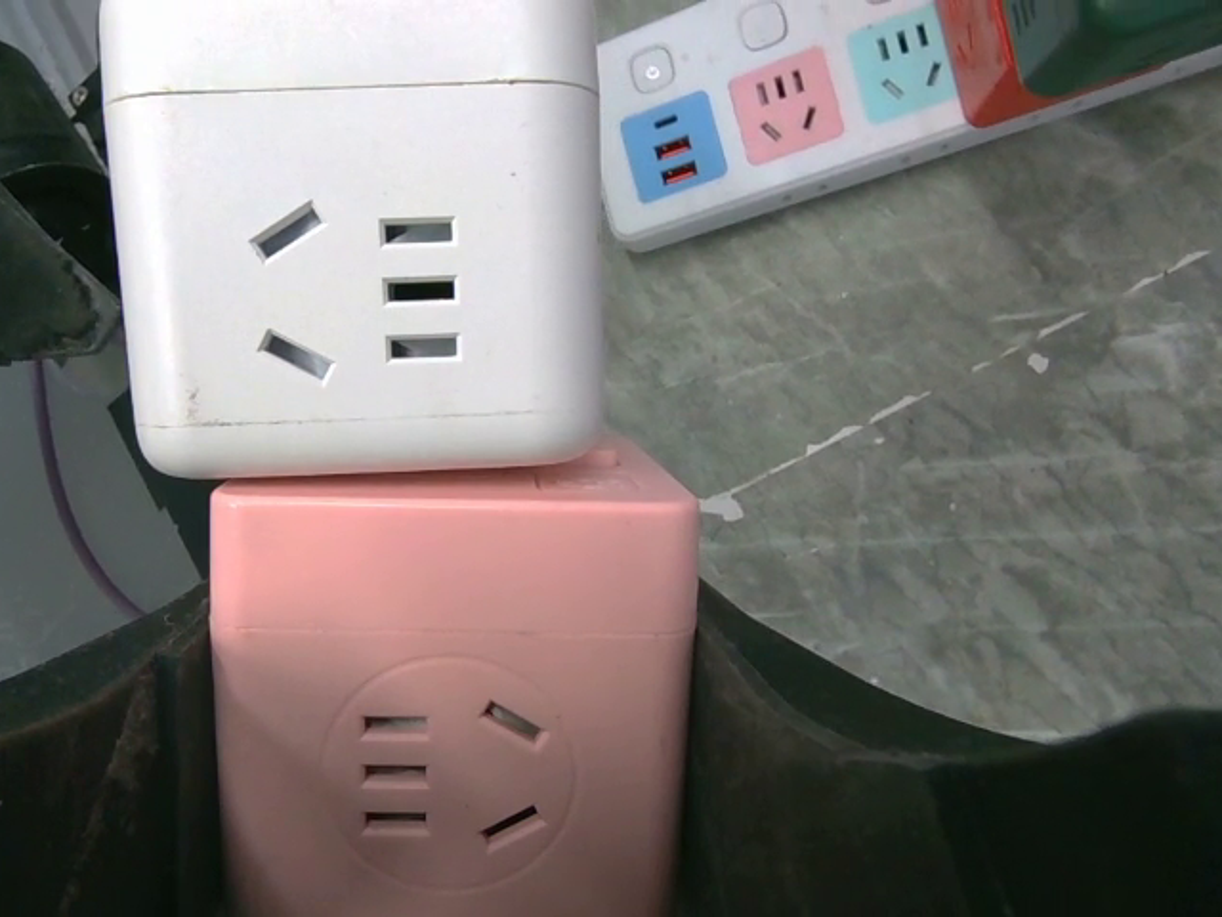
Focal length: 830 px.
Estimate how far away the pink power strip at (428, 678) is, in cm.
9.8
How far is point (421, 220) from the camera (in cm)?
9.1
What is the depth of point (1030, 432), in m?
0.31
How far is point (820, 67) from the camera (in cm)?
29.5
